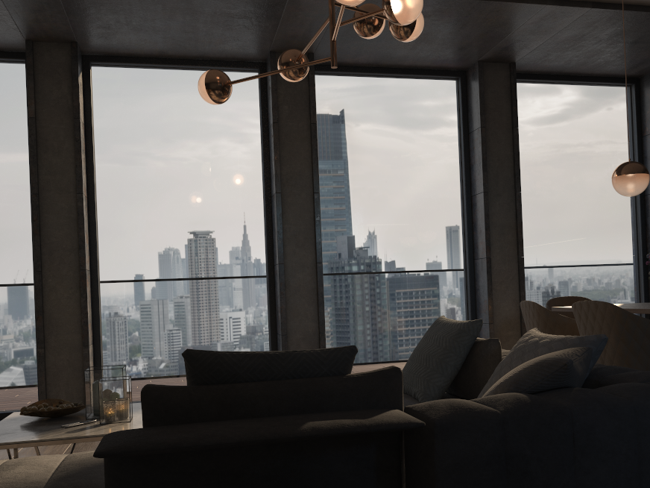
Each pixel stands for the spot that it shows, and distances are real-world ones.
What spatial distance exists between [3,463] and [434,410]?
1.61m

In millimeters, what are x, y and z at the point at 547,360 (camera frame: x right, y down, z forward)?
(707, 368, 2058)

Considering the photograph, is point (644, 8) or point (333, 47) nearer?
point (333, 47)

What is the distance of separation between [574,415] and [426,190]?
14.8 feet

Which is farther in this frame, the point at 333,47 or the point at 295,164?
the point at 295,164

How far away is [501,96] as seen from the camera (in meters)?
6.18

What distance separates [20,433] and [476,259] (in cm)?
429

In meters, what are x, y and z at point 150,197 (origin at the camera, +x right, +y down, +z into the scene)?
(-1.49, -0.39, 5.69)

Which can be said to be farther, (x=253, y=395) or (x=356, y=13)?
(x=356, y=13)

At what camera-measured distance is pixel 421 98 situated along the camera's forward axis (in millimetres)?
6299

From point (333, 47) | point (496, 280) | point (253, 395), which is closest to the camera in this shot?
point (253, 395)

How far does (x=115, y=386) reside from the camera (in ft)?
10.9

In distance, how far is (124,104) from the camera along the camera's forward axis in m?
5.71

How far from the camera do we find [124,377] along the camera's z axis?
3.47m

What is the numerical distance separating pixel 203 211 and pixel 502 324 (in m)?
2.89

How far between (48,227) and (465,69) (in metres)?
3.98

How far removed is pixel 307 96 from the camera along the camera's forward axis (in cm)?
578

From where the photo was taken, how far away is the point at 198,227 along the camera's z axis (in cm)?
575

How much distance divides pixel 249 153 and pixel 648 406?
450cm

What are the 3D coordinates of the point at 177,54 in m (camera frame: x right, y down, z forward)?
(-1.25, -1.59, 5.71)

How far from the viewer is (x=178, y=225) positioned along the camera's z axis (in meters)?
5.72

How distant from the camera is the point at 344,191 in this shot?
6.06m

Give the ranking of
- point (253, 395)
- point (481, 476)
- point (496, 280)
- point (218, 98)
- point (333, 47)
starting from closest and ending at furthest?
1. point (481, 476)
2. point (253, 395)
3. point (333, 47)
4. point (218, 98)
5. point (496, 280)
